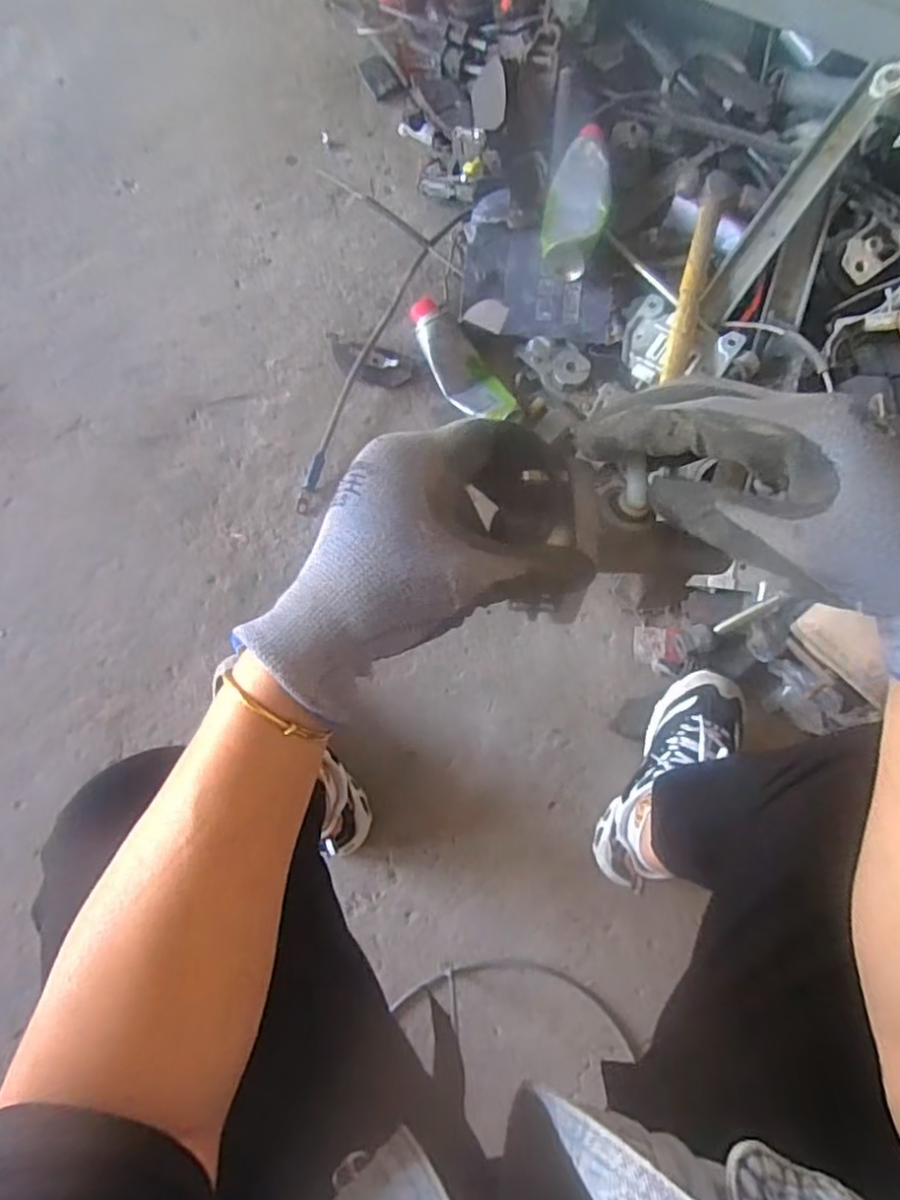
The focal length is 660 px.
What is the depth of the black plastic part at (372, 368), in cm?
87.2
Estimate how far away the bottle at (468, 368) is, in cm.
86.2
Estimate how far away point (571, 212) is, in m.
0.801
